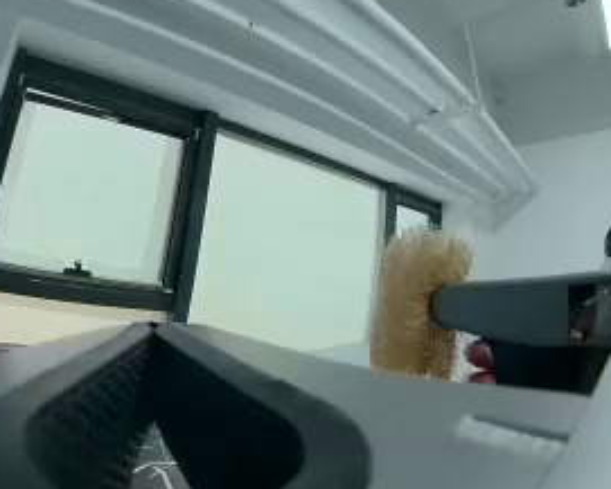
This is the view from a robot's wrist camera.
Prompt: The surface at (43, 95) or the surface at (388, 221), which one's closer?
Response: the surface at (43, 95)

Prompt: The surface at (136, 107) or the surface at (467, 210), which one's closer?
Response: the surface at (136, 107)

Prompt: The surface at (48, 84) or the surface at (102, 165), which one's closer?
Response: the surface at (48, 84)

